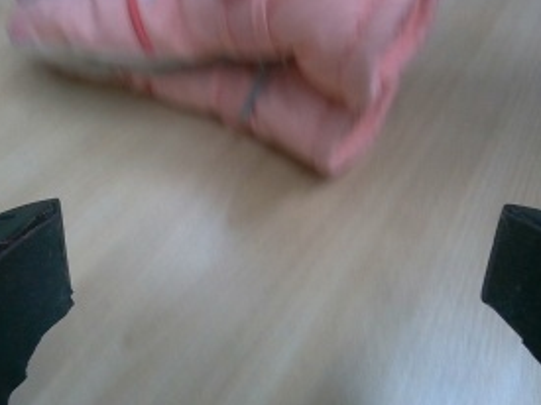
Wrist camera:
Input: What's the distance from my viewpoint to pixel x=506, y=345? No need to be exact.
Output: 0.15 metres
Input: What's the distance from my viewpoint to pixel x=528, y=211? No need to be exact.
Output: 0.09 metres
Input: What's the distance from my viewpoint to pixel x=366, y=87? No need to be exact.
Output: 0.15 metres
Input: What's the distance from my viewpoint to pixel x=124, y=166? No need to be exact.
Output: 0.18 metres
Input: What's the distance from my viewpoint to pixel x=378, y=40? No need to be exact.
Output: 0.14 metres
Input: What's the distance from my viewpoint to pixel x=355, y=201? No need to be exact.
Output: 0.18 metres
